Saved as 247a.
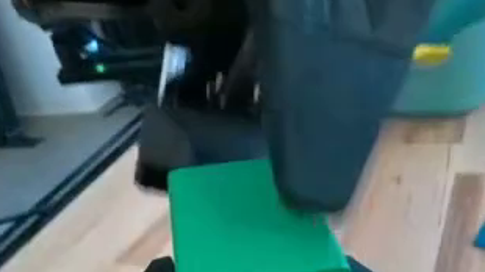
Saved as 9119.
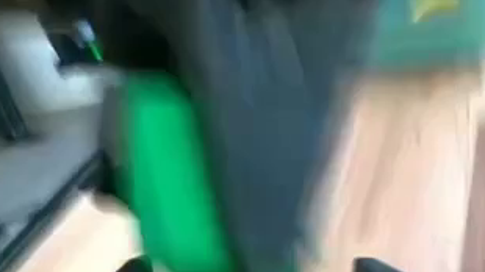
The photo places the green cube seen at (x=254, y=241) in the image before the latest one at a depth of 0.09m.
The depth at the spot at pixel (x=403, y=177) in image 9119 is 0.33m.
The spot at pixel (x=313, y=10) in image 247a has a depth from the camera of 0.10m.
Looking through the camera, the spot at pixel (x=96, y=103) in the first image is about 3.20m away.
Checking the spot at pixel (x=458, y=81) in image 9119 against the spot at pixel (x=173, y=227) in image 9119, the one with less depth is the spot at pixel (x=173, y=227) in image 9119.
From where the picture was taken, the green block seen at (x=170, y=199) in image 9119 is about 0.09m away.
